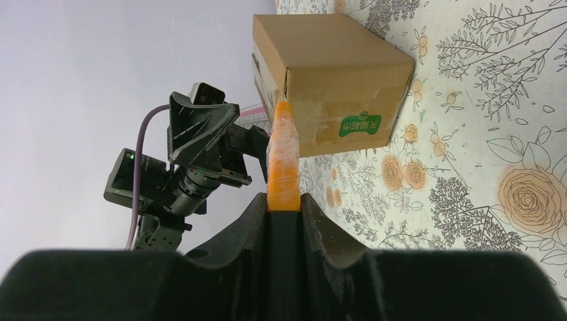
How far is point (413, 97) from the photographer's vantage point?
0.867ft

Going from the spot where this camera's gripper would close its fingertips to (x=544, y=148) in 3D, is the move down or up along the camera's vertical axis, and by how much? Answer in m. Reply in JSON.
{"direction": "up", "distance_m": 0.027}

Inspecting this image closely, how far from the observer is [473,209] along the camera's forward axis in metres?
0.21

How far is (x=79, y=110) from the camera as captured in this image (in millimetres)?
763

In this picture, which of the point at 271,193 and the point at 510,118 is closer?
the point at 271,193

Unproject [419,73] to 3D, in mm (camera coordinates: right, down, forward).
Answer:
(116, -79, 251)

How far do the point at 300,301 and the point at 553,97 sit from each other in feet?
0.56

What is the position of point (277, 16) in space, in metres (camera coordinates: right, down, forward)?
(-0.010, -0.177, 0.345)

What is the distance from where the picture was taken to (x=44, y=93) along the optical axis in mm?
745

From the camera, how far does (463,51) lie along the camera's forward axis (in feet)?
0.67

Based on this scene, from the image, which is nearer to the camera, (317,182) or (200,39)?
(317,182)

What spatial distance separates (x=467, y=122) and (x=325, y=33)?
0.545 feet

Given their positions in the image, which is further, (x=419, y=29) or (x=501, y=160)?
(x=419, y=29)

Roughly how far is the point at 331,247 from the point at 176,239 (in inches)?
15.17

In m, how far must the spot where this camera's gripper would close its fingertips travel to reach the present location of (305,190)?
0.54

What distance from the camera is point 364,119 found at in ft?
0.92

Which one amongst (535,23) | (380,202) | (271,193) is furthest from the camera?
(380,202)

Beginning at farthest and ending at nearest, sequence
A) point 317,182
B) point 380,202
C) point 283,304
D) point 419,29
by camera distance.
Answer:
point 317,182 → point 380,202 → point 419,29 → point 283,304

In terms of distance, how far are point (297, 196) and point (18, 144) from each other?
3.063 feet

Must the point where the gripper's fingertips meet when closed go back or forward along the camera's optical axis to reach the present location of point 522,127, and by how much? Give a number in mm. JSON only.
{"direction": "forward", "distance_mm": 21}

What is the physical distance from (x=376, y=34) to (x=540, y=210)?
223mm

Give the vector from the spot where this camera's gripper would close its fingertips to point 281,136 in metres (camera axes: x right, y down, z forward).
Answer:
(-0.002, -0.034, 0.010)

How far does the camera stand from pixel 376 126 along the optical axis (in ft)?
0.95

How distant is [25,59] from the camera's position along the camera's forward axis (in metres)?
0.73

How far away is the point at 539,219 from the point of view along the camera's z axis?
16.8 centimetres

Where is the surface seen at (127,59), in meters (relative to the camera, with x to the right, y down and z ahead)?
(-0.430, -0.282, 0.777)
